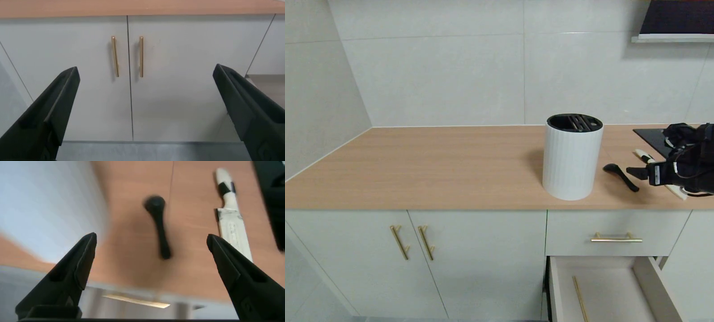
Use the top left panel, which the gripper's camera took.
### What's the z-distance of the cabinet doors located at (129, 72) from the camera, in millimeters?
The depth is 604 mm.

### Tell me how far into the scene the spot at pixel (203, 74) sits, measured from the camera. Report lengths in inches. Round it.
Around 24 in.

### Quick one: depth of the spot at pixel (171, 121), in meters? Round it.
It's roughly 0.79 m from the lens.

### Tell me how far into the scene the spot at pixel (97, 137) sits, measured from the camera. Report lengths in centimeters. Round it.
85 cm or so.

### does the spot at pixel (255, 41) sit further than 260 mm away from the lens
yes

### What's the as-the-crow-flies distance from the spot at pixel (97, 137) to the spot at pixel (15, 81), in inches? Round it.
Looks like 17 in.

